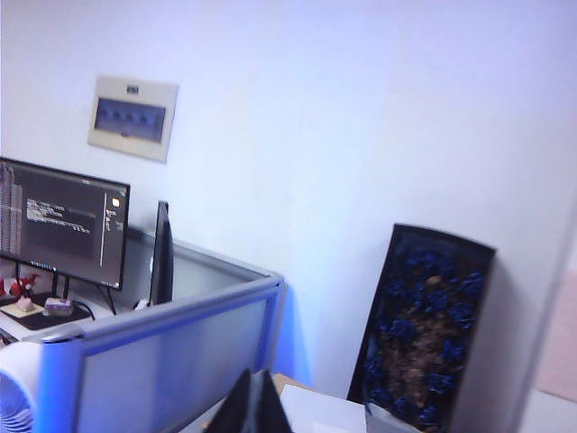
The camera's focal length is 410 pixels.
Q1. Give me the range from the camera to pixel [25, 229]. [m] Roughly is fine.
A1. 1.41

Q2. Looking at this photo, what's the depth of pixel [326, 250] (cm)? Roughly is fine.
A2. 110

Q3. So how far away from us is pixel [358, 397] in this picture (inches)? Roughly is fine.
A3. 35

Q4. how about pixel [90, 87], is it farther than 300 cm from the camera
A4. No.

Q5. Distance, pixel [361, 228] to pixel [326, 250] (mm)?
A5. 115

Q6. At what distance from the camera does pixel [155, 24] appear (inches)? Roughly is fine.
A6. 54

